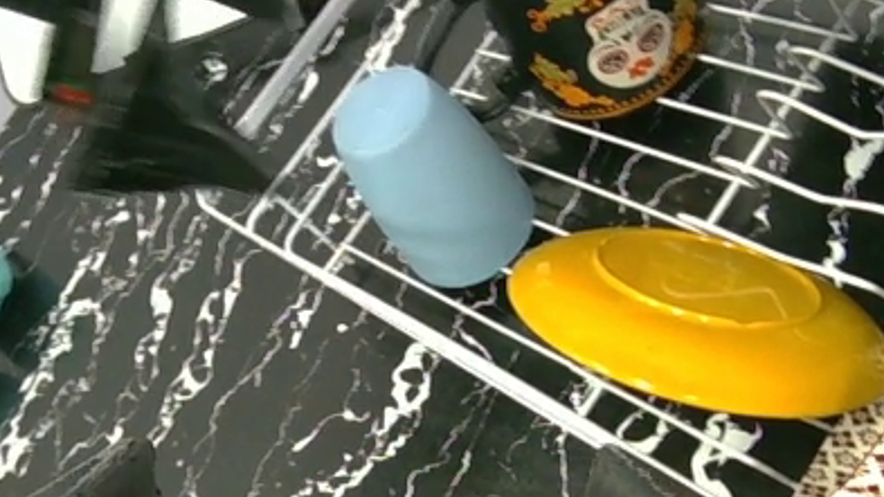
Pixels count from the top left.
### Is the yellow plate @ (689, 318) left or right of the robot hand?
Right.

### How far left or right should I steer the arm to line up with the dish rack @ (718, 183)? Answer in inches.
Right by 7.2 inches.

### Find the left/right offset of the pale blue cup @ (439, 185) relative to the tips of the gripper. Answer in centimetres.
Right by 3.5 centimetres.

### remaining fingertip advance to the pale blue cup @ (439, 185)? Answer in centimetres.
24.7 centimetres.

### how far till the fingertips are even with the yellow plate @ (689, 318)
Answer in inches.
5.1 inches.

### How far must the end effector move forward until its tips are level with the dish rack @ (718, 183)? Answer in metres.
0.277 metres.

